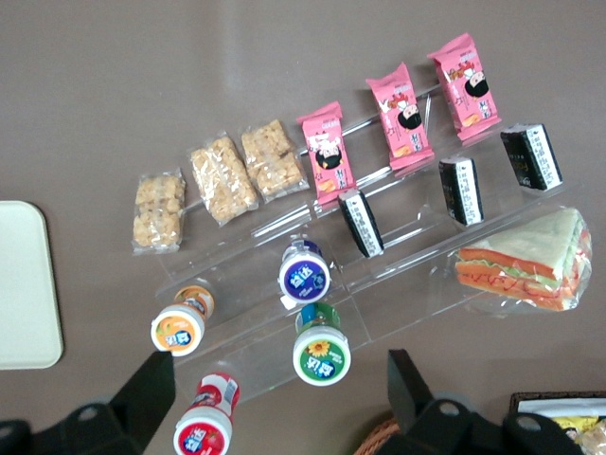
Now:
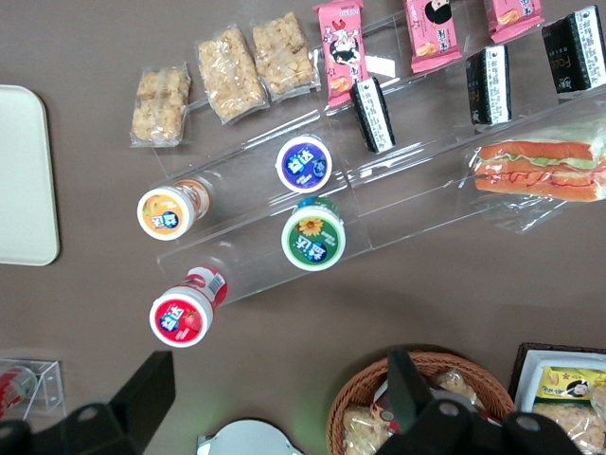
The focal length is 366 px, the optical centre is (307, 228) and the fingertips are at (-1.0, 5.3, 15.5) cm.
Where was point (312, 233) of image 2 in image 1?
[321, 354]
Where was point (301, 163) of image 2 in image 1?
[302, 278]
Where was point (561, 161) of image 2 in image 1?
[530, 277]
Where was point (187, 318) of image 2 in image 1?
[209, 438]
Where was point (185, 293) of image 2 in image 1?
[205, 415]
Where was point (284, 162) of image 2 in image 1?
[286, 278]
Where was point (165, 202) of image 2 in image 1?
[177, 322]
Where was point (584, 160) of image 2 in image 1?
[550, 280]
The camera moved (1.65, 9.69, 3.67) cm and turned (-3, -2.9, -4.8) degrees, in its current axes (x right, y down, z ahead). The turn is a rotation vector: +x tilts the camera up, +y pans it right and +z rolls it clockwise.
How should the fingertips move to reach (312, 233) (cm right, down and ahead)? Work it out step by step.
Match in image 1: (321, 354)
Lens distortion: small
With the camera's turn undone = (321, 354) rotated by (3, 2.9, 4.8) degrees = (330, 335)
Parallax in y = 335 - 233 = 102 px
Pixels from centre = 335 - 228 = 107 px
Depth = (focal length * move down - pixels from centre * move ahead) / parallax = (366 * 9.69 - 107 * 3.67) / 102 = (3546.54 - 392.69) / 102 = 3153.85 / 102 = 30.9 cm
Right of the camera = (x - centre x) * depth / focal length = (312 - 307) * 30.9 / 366 = 0.4 cm
Down from the camera = (y - centre y) * depth / focal length = (233 - 228) * 30.9 / 366 = 0.4 cm
Offset = (right, down, depth) - fingertips = (0.4, 0.4, 30.9) - (-1.0, 5.3, 15.5) = (1.4, -4.9, 15.4) cm
If I closed now, would that point be between the fingertips? no
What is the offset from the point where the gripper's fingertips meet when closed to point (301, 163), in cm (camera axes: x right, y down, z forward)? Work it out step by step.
Match in image 1: (302, 278)
Lens distortion: small
With the camera's turn undone = (302, 278) rotated by (3, 2.9, 4.8) degrees = (317, 259)
Parallax in y = 259 - 163 = 96 px
Pixels from centre = 259 - 228 = 31 px
Depth = (focal length * move down - pixels from centre * move ahead) / parallax = (366 * 9.69 - 31 * 3.67) / 96 = (3546.54 - 113.77) / 96 = 3432.77 / 96 = 35.8 cm
Right of the camera = (x - centre x) * depth / focal length = (301 - 307) * 35.8 / 366 = -0.6 cm
Down from the camera = (y - centre y) * depth / focal length = (163 - 228) * 35.8 / 366 = -6.4 cm
Offset = (right, down, depth) - fingertips = (-0.6, -6.4, 35.8) - (-1.0, 5.3, 15.5) = (0.4, -11.7, 20.3) cm
If I closed now, would that point be between the fingertips? no
